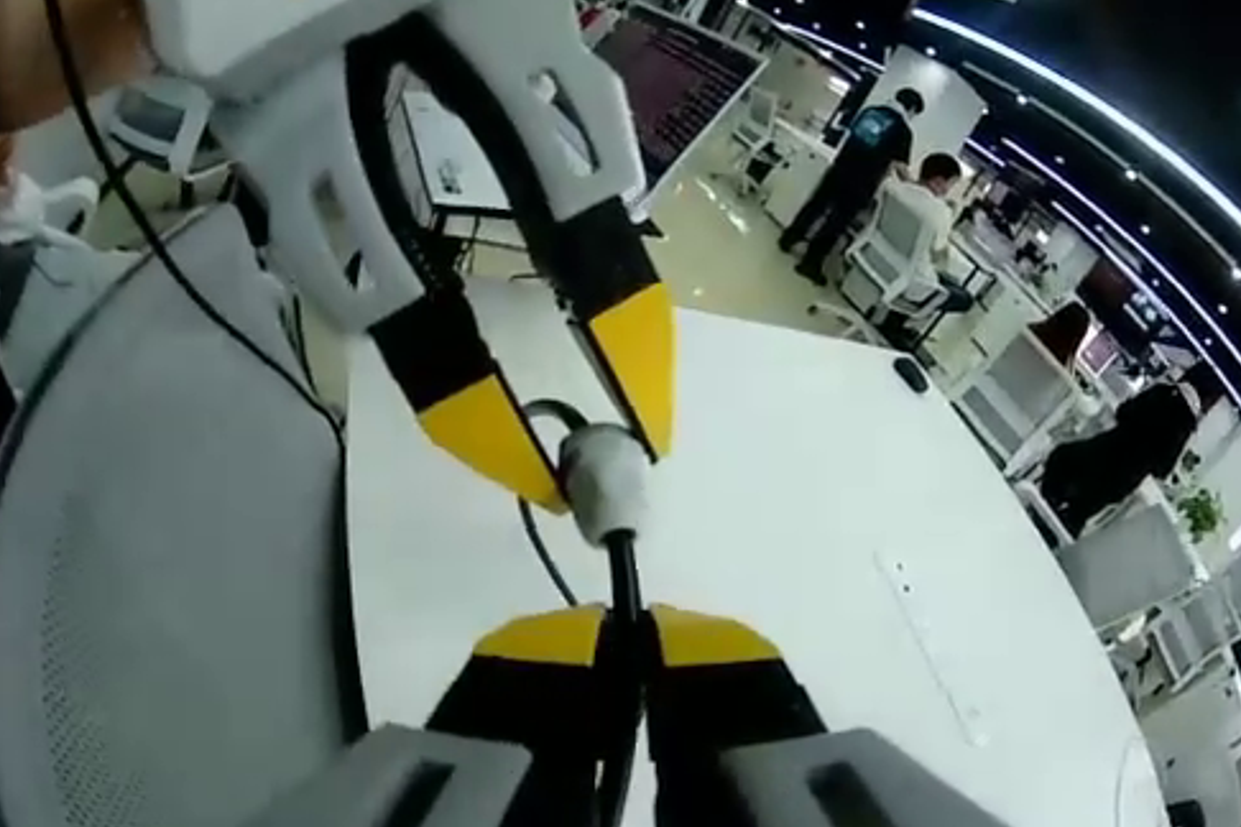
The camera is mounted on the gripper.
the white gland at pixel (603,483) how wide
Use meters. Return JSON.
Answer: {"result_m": 0.021}
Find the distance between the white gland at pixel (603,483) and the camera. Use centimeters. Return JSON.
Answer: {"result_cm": 12.5}
